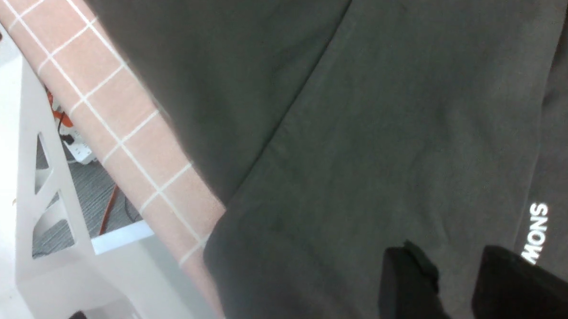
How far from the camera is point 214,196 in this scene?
0.291 metres

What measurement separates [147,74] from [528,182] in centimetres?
26.3

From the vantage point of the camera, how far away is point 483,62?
27.9cm

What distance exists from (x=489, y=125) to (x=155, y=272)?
0.466 meters

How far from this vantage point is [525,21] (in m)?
0.280

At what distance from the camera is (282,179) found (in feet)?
0.932

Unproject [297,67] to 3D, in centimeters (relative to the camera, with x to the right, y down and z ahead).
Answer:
(1.0, -6.4, 30.2)

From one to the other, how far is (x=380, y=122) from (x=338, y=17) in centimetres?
8.2

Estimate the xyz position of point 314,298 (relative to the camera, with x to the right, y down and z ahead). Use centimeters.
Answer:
(1.9, 8.5, 26.3)

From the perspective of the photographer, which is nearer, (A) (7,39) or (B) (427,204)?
(B) (427,204)

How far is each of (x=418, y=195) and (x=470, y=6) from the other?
0.432 ft

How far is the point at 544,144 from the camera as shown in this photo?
261mm

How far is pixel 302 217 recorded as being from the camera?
0.276m

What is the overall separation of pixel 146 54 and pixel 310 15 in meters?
0.123

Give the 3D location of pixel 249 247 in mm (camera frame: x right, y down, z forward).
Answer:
(-22, 56, 276)

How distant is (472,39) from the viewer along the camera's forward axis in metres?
0.284

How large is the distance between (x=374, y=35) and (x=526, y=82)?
100 millimetres

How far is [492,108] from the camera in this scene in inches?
10.70

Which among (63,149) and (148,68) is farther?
(63,149)

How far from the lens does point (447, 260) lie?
0.256m
